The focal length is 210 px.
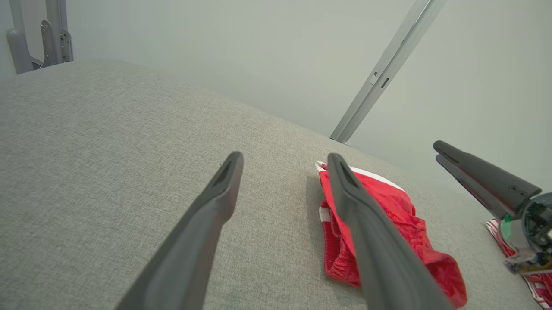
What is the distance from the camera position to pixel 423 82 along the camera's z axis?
65.7cm

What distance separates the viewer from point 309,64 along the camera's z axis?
0.656 metres

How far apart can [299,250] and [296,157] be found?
0.500 feet

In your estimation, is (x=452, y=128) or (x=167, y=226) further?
(x=452, y=128)

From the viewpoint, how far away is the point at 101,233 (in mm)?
161

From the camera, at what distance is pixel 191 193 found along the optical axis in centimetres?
21.5

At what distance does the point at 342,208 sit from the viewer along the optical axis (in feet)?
0.275

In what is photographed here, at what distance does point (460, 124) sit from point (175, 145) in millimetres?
900

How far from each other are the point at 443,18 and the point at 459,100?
0.271m

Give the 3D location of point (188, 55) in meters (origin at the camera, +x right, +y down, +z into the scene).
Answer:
(-0.283, -0.301, 0.675)

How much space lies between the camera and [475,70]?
0.622m

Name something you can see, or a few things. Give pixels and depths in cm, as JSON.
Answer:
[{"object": "garment", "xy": [401, 215], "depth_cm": 26.1}]

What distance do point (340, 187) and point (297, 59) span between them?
2.094 ft

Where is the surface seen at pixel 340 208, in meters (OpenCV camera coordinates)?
(0.026, 0.025, 0.085)

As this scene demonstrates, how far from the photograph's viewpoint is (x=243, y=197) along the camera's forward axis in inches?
9.28

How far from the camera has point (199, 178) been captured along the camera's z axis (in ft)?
0.764

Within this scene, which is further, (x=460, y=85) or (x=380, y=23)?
(x=460, y=85)

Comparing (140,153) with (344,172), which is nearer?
(344,172)
